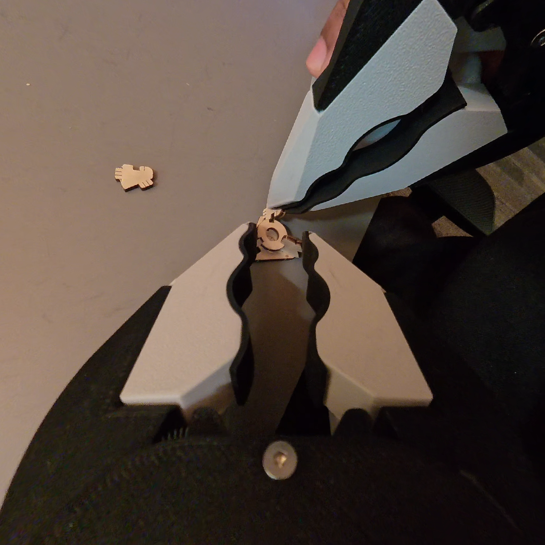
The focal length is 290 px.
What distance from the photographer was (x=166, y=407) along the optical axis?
6.5cm

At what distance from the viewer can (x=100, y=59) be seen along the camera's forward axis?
0.535 feet

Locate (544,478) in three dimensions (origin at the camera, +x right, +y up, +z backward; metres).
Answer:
(0.104, -0.078, -0.110)

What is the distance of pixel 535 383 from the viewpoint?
120 millimetres

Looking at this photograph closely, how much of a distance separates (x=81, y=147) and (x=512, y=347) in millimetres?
222

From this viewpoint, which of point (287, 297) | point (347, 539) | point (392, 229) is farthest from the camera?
point (392, 229)

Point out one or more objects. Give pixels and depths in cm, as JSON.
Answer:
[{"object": "small wooden assembly", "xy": [272, 239], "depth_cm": 15.9}, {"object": "loose wooden cut-out", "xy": [134, 177], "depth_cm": 14.6}, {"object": "grey tabletop", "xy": [68, 62], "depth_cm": 15.6}]

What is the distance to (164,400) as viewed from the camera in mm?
66

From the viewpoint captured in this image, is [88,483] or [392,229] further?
[392,229]

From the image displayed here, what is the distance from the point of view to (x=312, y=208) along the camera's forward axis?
140mm

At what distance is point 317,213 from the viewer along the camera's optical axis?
0.605ft

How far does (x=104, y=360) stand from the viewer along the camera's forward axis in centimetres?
7.4

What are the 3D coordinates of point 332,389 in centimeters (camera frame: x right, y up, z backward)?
(1.5, -2.8, -7.2)

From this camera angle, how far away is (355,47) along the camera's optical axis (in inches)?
3.10

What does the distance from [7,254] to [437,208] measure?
393 millimetres

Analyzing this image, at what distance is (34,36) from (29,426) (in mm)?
186

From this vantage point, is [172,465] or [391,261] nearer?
[172,465]

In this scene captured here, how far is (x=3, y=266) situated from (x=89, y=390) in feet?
0.283
